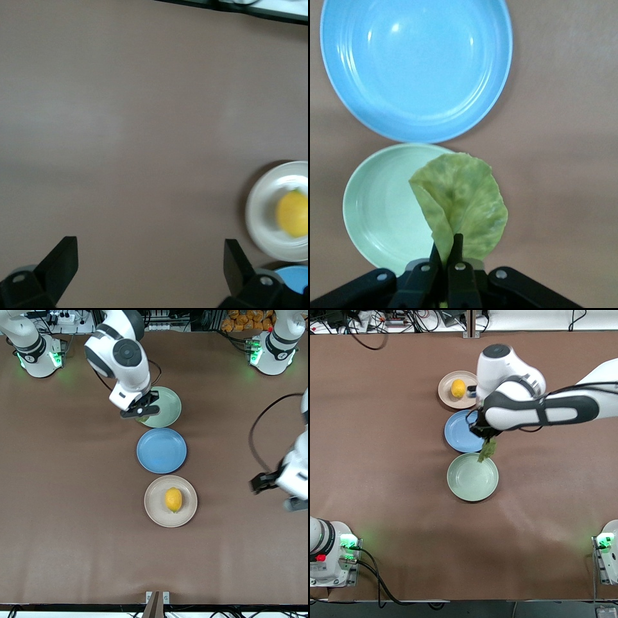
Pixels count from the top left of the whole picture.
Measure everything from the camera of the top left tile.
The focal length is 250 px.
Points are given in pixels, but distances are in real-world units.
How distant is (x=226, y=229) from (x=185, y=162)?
15.8 cm

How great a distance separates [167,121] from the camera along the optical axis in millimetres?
481

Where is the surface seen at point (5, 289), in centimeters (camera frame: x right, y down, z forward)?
(-5.9, 5.3, 10.0)

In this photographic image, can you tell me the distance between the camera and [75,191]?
49.4 centimetres

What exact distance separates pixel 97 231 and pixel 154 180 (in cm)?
15.3

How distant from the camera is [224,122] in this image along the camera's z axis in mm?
477

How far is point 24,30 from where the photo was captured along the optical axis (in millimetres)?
482

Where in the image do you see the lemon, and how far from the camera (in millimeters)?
(296, 214), 421 millimeters

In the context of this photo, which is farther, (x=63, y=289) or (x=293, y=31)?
(x=293, y=31)

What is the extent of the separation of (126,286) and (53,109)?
0.38 m

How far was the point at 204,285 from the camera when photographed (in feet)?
1.62

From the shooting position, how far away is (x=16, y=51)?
1.589 feet

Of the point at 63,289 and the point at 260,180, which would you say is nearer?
the point at 63,289

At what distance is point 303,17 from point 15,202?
2.134 ft

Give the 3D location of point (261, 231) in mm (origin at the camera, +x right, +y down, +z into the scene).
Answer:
(208, 150, 468)

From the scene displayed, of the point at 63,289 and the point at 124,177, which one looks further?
the point at 124,177

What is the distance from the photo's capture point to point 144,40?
0.47 m

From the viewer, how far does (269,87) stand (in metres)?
0.47
